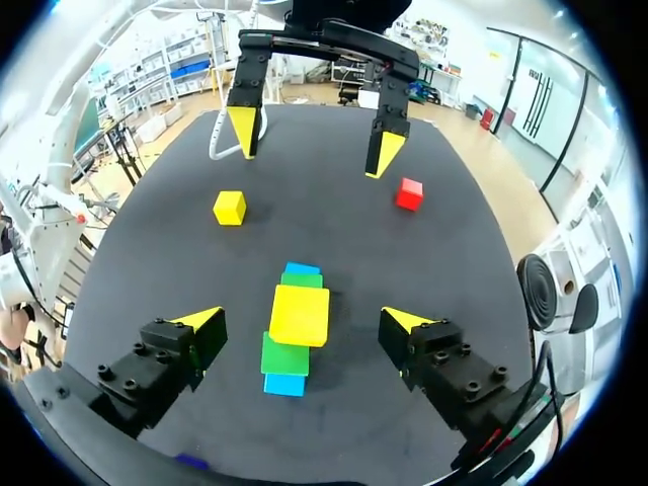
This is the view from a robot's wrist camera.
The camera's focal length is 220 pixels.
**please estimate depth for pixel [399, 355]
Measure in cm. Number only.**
7.7

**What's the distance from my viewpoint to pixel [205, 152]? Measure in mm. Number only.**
360

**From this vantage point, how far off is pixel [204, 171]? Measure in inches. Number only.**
12.7

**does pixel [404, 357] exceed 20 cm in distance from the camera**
Nope

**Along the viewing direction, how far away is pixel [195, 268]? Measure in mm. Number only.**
217

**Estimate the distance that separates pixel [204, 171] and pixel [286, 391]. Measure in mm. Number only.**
340

